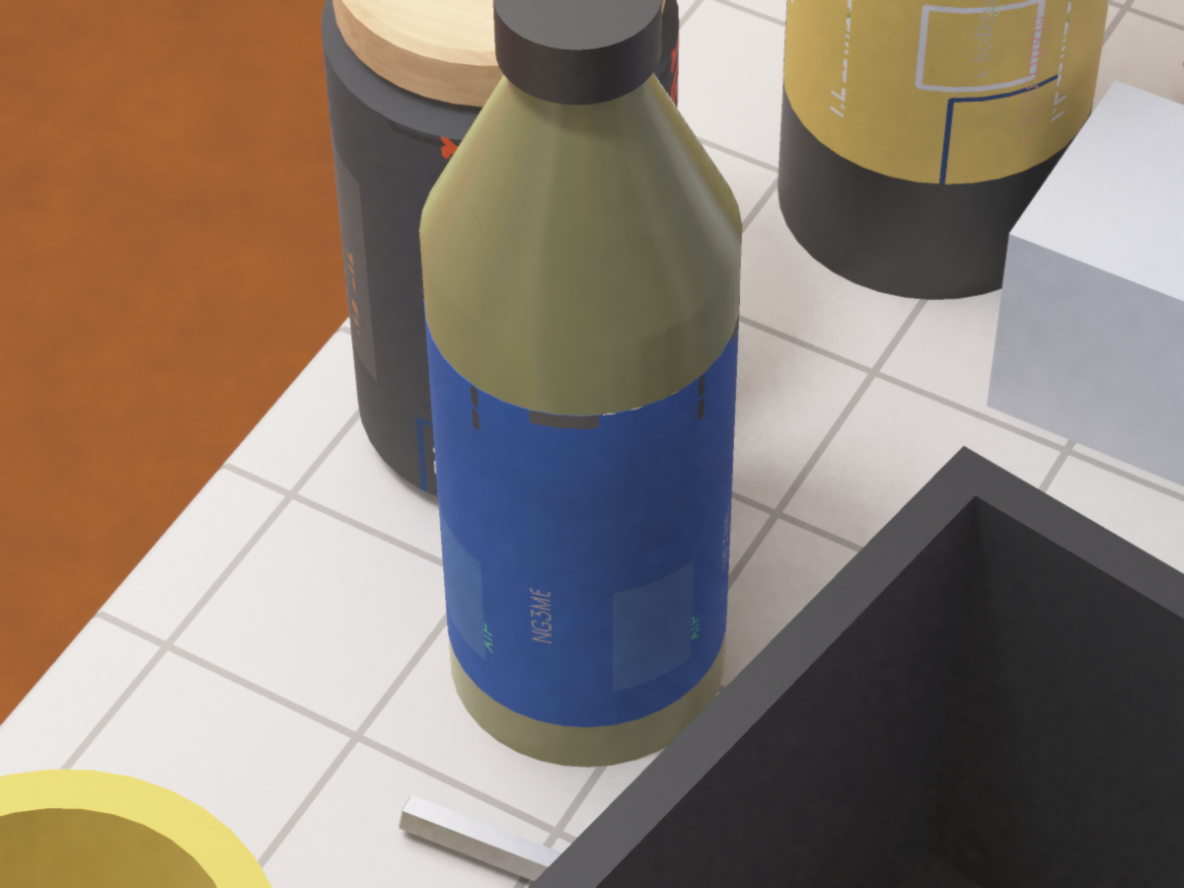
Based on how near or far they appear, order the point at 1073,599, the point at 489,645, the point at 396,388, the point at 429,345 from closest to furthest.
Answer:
the point at 1073,599, the point at 429,345, the point at 489,645, the point at 396,388

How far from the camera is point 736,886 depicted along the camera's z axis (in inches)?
22.28

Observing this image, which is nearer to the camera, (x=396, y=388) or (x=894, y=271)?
(x=396, y=388)

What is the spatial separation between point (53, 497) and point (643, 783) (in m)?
1.388

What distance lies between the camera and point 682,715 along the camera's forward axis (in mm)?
672

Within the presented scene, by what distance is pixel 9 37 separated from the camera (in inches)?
84.34

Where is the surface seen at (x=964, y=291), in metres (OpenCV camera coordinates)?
(0.092, -0.038, 0.761)

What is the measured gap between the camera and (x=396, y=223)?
65.2cm

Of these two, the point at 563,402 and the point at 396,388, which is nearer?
the point at 563,402

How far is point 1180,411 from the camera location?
70.6 cm

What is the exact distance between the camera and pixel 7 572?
6.012 feet

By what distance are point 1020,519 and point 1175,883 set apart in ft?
0.288

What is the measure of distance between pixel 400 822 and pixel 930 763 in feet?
0.378

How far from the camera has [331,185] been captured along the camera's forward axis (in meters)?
2.045

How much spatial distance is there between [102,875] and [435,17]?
186 mm

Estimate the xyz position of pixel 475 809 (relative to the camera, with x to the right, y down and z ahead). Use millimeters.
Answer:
(-25, 79, 665)

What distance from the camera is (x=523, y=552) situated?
2.034ft

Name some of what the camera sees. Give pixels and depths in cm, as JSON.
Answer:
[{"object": "bottle", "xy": [583, 391], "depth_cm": 58.0}]
